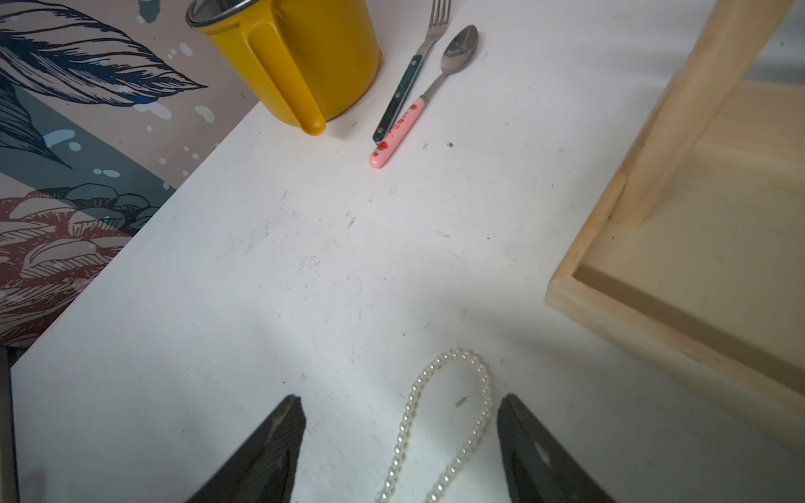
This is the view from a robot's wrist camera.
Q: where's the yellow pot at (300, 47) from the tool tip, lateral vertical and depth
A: Left by 9.4 cm, then up by 12.6 cm, then forward by 24.4 cm.
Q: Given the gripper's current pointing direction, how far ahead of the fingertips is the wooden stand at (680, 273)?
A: 7.2 cm.
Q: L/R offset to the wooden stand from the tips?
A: Right by 15.4 cm.
